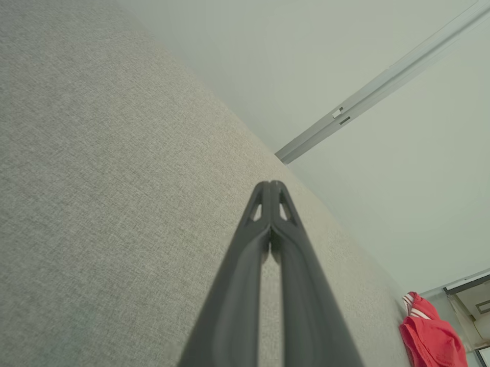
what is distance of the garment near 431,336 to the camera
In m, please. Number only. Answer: 0.461
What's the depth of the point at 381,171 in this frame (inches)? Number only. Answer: 32.8
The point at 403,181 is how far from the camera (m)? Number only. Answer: 0.843
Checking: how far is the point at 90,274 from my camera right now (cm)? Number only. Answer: 16.6
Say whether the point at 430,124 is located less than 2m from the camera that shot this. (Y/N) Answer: Y.
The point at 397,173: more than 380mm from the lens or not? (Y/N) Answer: Y.
